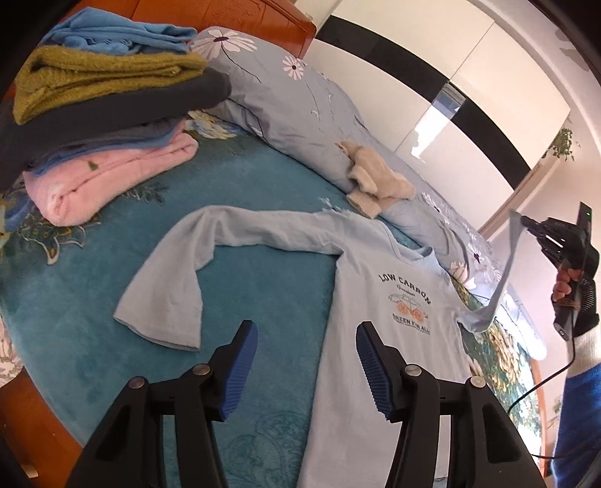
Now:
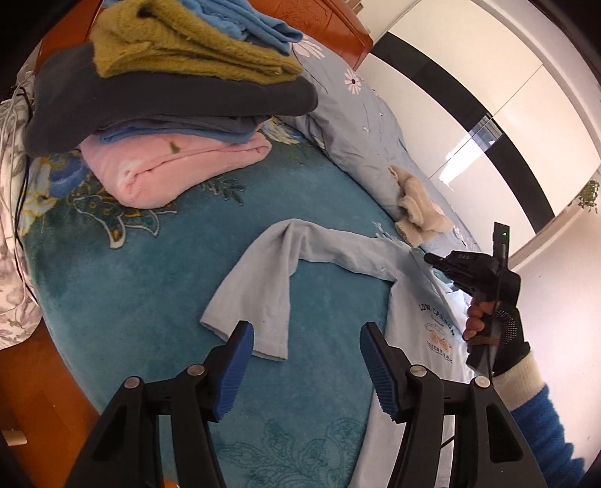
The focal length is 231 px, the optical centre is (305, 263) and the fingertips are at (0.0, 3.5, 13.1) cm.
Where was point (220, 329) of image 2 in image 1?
[130, 323]
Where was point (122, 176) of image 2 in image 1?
[50, 201]
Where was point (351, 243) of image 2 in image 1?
[279, 220]
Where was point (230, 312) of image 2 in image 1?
[141, 305]
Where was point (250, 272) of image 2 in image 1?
[161, 265]
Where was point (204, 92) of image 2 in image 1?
[102, 110]
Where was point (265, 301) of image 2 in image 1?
[168, 289]
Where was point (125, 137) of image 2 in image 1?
[52, 167]
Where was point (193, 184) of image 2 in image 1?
[116, 195]
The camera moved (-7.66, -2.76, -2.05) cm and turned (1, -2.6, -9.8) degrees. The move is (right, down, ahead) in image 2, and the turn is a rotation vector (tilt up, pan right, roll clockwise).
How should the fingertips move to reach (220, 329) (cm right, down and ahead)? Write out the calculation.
Same point in image 1: (130, 323)
Lens distortion: too large to triangulate
Depth by eye: about 17.4 cm
Right of the camera: about -6.9 cm
Down from the camera: about 5.4 cm
Offset = (right, down, depth) - fingertips = (-6.9, 5.4, 17.4) - (0.0, 3.5, 13.1) = (-6.9, 1.9, 4.3) cm
If I closed now, would that point be between the fingertips? no
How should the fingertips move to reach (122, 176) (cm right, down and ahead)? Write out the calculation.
Same point in image 1: (50, 201)
Lens distortion: too large to triangulate
Depth by eye: about 14.6 cm
Right of the camera: about -16.3 cm
Down from the camera: about -7.8 cm
Offset = (right, down, depth) - fingertips = (-16.3, -7.8, 14.6) - (0.0, 3.5, 13.1) = (-16.3, -11.3, 1.5) cm
If I closed now, would that point be between the fingertips? no
